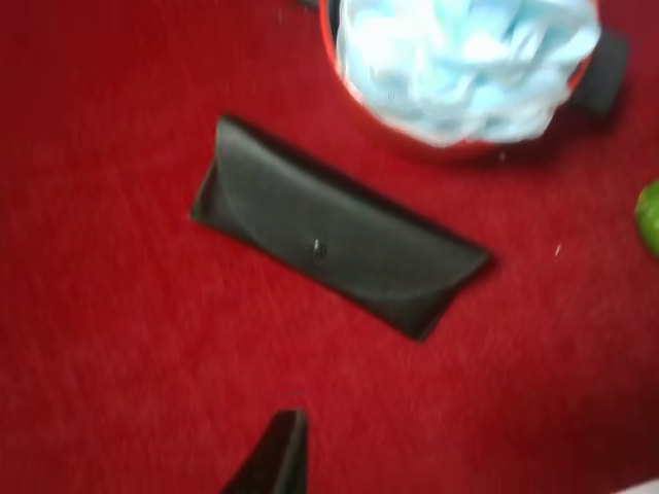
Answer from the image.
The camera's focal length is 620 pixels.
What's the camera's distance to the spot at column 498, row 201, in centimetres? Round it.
About 39 centimetres from the camera.
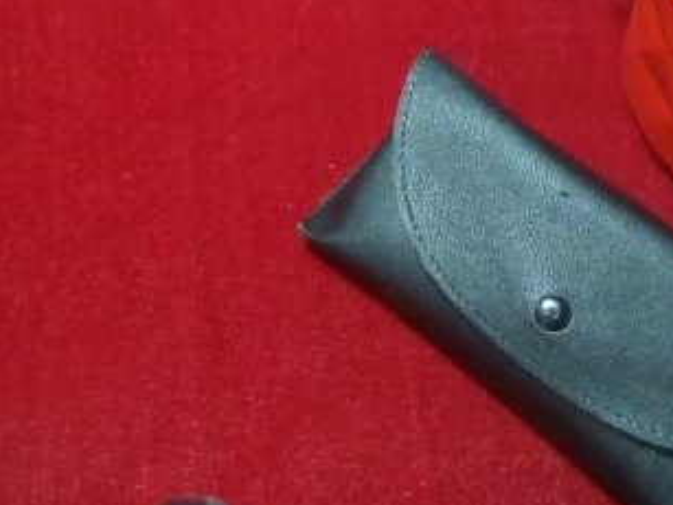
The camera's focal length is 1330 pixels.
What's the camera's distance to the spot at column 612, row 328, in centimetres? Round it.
About 36 centimetres from the camera.
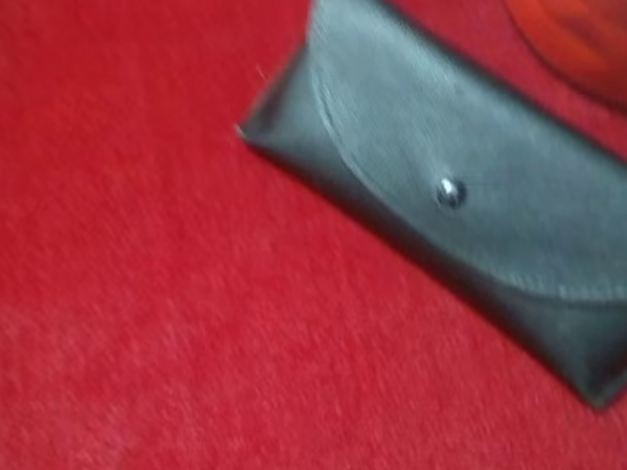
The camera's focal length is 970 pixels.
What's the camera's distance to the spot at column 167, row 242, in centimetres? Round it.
About 34 centimetres from the camera.
